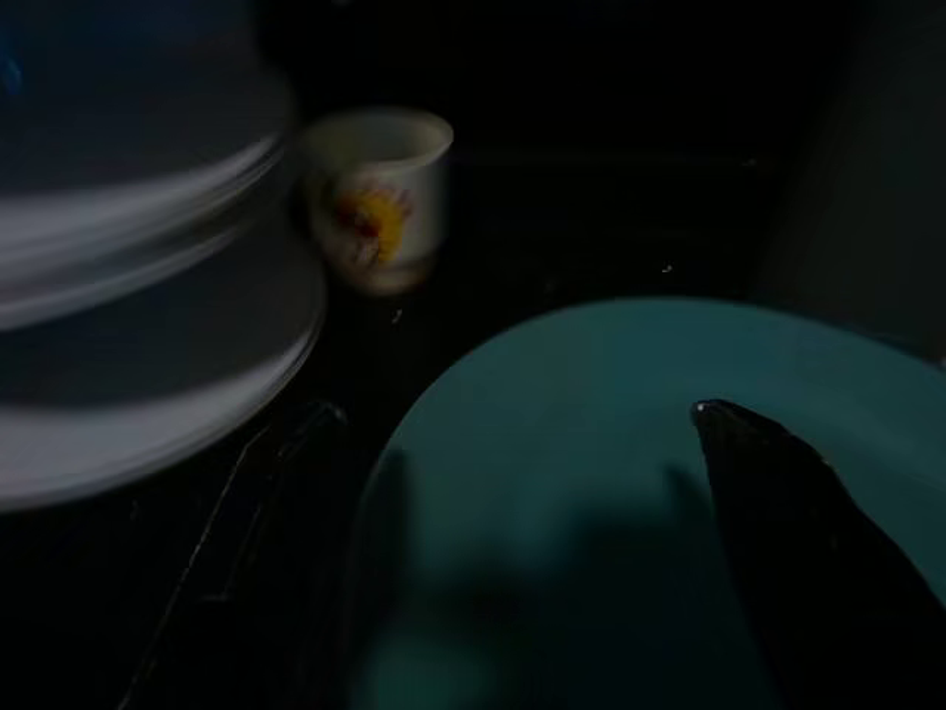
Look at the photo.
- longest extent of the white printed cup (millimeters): 111
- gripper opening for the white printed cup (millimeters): 74
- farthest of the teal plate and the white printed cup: white printed cup
